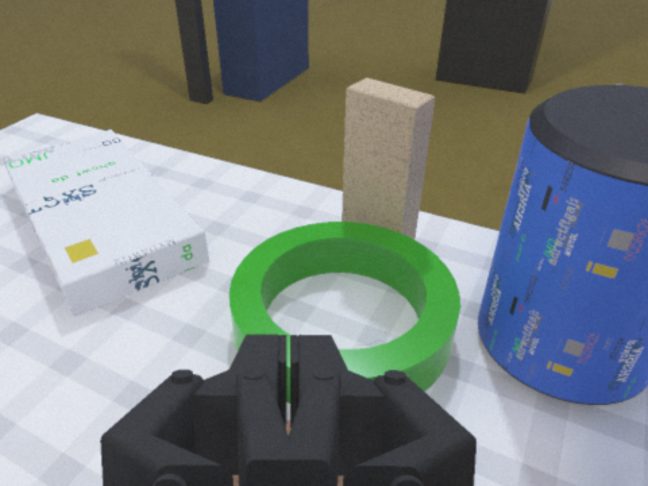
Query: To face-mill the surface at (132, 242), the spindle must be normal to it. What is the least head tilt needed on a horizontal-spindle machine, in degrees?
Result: Around 90°
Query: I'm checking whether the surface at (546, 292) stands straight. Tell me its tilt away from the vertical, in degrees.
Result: Around 0°
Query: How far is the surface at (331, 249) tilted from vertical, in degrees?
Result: Around 0°
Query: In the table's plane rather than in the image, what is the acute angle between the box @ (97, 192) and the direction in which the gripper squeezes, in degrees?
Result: Around 57°
